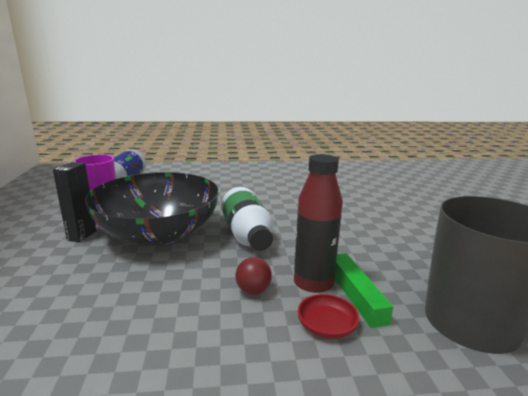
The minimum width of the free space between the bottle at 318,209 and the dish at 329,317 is 1.9 cm.
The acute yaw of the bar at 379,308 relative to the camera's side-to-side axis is 76 deg.
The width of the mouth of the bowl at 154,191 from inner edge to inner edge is 16.9 cm.
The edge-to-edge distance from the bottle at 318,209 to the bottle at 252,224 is 4.4 cm.
